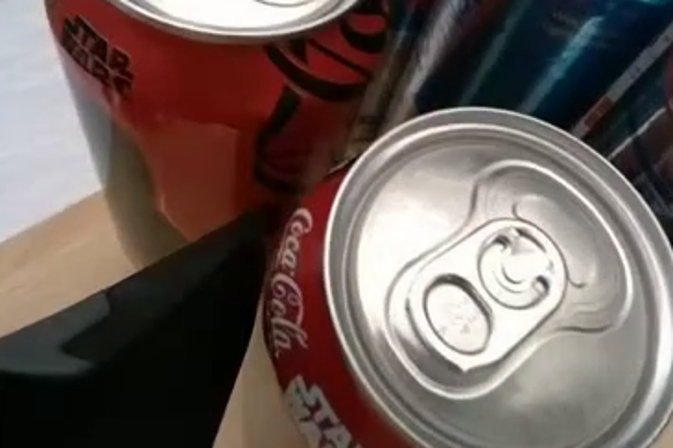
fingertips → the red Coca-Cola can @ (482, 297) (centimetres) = 3
